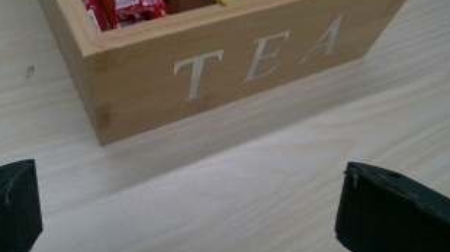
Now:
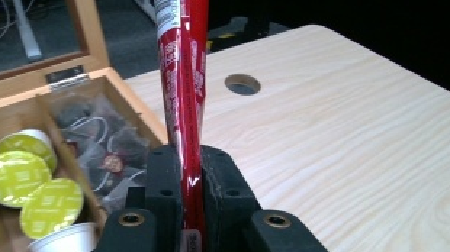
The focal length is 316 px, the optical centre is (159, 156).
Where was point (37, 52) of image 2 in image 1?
out of view
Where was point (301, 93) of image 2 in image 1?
out of view
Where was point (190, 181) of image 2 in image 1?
out of view
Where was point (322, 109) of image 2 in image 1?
out of view
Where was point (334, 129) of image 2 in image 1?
out of view
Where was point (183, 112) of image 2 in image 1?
out of view
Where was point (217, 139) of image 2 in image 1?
out of view
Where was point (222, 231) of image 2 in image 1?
out of view
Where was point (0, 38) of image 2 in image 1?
out of view
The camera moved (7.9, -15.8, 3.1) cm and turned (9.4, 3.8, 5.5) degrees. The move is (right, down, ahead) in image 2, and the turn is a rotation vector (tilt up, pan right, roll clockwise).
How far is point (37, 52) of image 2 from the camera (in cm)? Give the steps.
In image 1: out of view, so can't triangulate
Estimated depth ≈ 163.5 cm
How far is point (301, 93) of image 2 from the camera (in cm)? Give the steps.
In image 1: out of view, so can't triangulate
Estimated depth ≈ 42.5 cm
